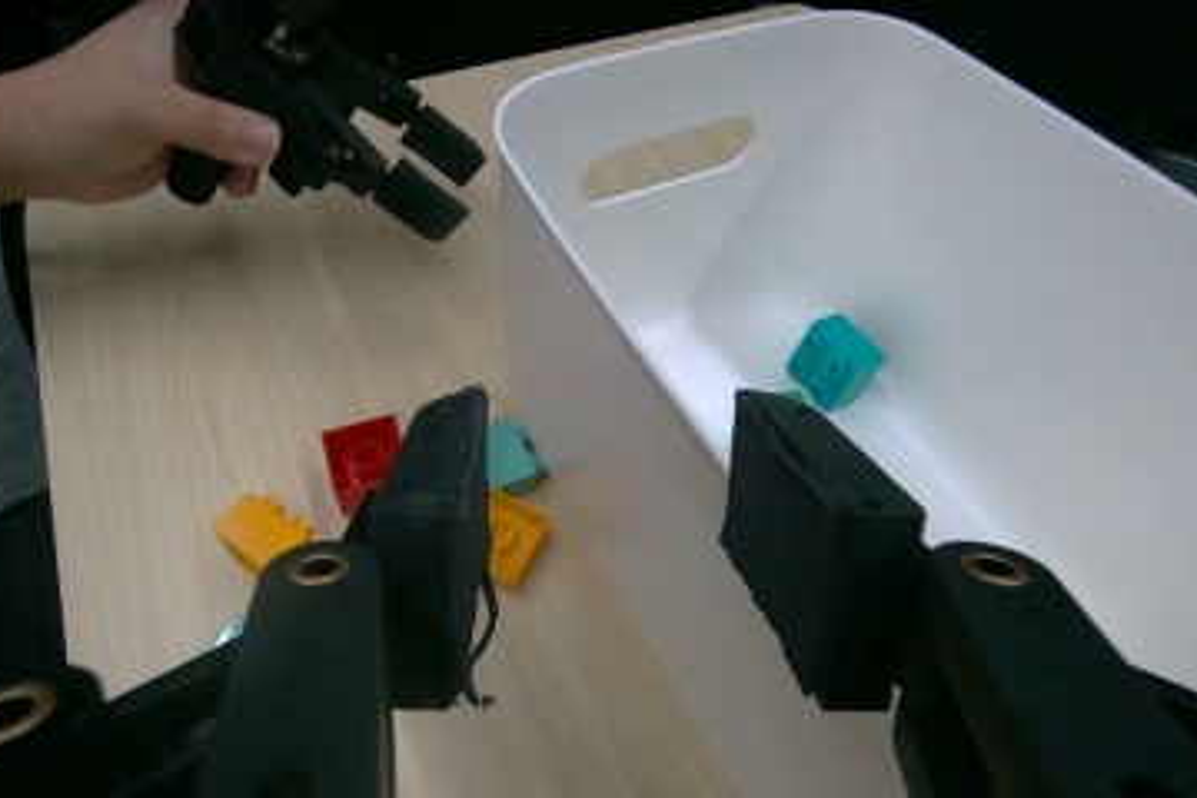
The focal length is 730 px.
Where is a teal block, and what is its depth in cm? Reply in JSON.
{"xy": [510, 457], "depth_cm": 30.8}
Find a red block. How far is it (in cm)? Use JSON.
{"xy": [360, 443], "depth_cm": 30.0}
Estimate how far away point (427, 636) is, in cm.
7.4
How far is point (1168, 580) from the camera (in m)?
0.249
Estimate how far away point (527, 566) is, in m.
0.283
